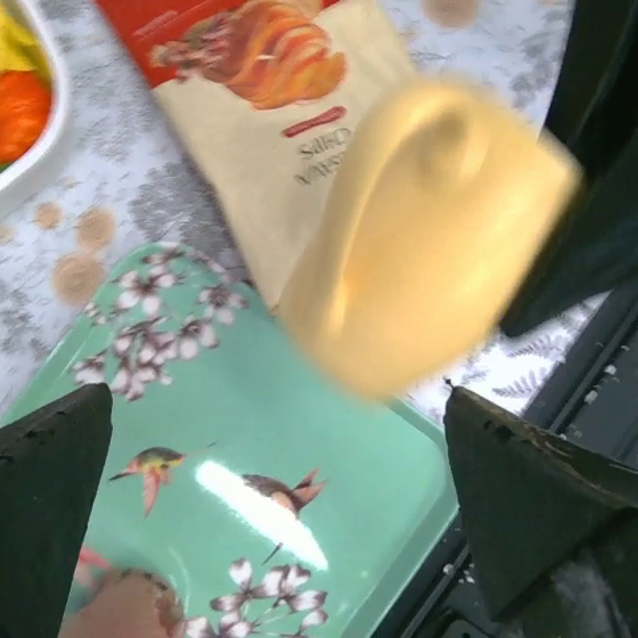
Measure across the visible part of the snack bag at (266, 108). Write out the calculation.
Actual size ≈ 18.1 cm
Opposite edges: (190, 151), (396, 36)
Size in the image = √((396 - 190)² + (151 - 36)²) = 236 px
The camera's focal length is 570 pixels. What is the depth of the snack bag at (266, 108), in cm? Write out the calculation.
Depth = focal length · actual size / size in the image = 570 · 18.1 / 236 = 43.7 cm
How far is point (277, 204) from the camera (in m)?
0.408
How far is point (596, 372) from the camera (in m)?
0.438
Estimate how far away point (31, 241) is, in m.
0.437
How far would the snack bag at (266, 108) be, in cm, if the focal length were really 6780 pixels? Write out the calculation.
Depth = focal length · actual size / size in the image = 6780 · 18.1 / 236 = 520.0 cm
